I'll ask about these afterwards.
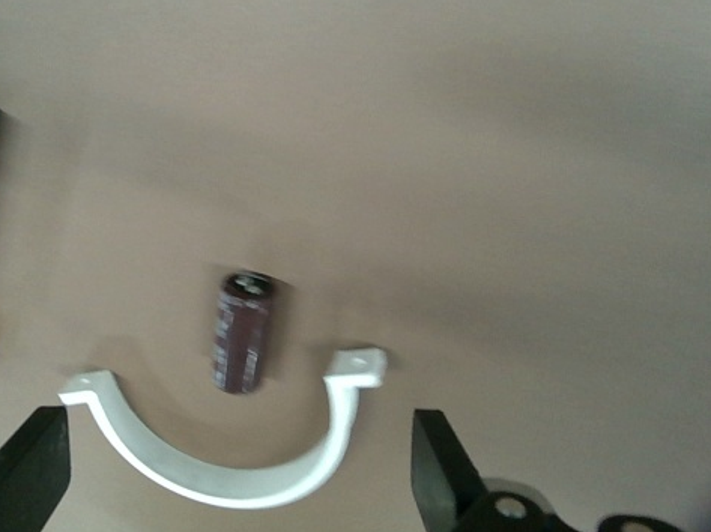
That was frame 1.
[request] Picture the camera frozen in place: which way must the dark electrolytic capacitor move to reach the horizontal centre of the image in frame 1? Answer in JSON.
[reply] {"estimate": "right"}
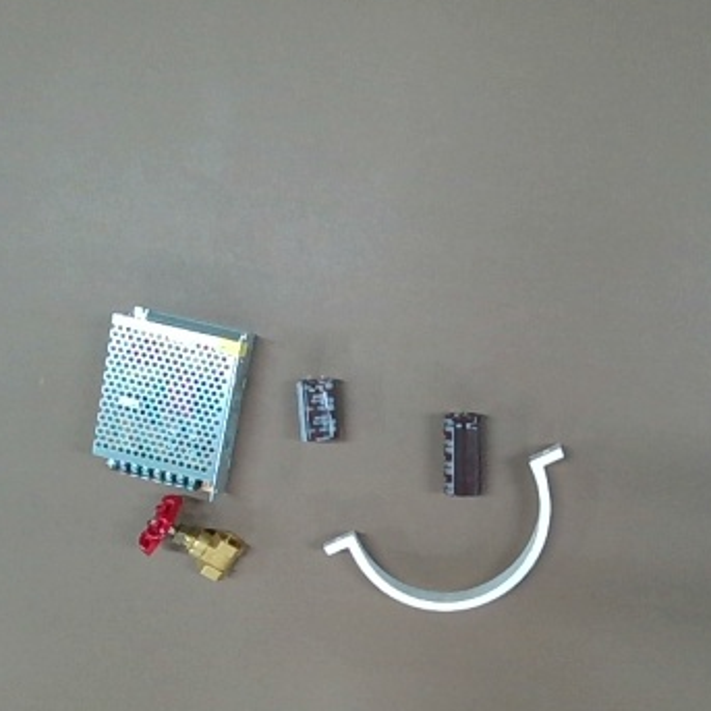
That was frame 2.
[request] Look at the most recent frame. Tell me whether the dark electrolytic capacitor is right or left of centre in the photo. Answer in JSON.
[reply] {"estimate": "right"}
